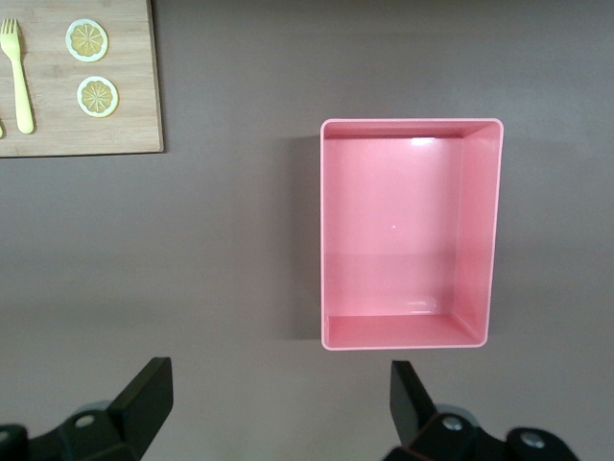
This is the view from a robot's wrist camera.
Measured across, the salmon-pink bin at pixel x=331, y=241 comes to 10.2 inches.
The distance from the wooden cutting board at pixel x=135, y=115 to the salmon-pink bin at pixel x=331, y=241 is 14.2 inches.
The estimated depth of the salmon-pink bin at pixel x=331, y=241 from the camera is 24.0 inches.
